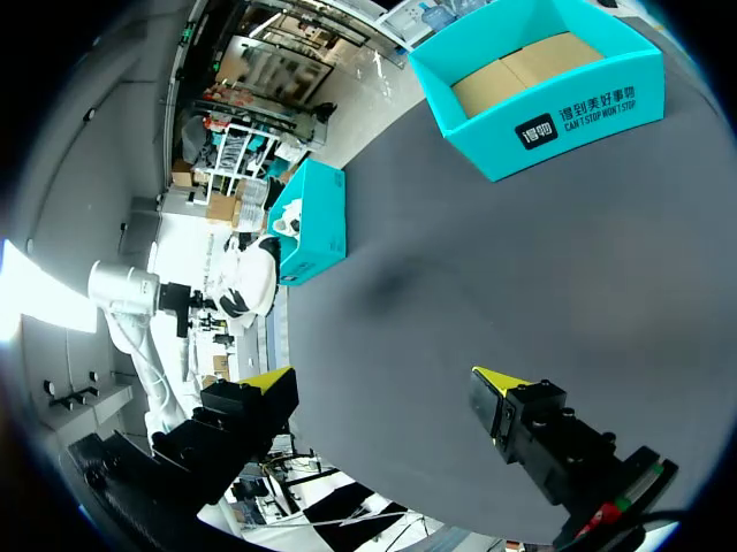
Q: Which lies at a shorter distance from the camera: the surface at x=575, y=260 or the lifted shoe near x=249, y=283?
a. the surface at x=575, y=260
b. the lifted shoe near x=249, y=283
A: a
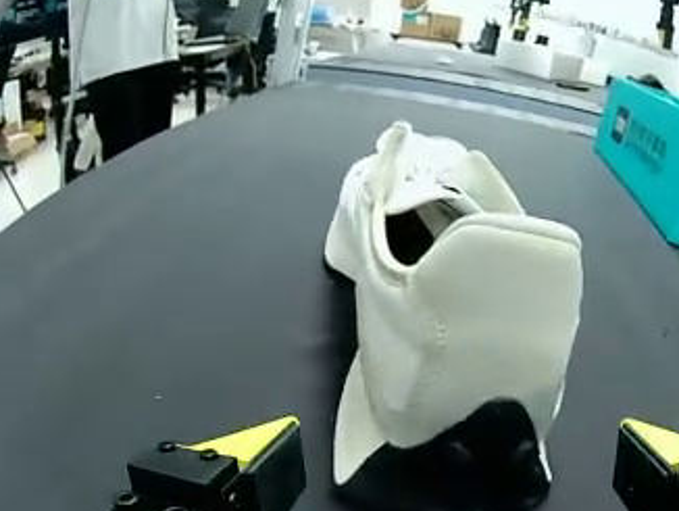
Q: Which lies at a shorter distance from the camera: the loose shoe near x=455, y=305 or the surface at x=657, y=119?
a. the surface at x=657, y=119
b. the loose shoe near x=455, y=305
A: b
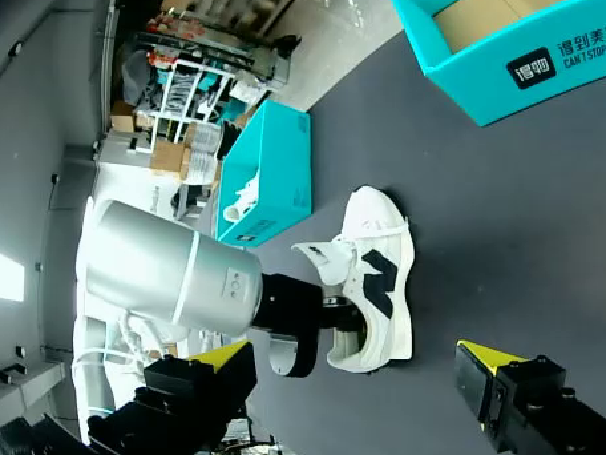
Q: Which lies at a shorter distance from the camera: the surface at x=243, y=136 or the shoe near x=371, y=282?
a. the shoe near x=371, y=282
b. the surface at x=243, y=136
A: a
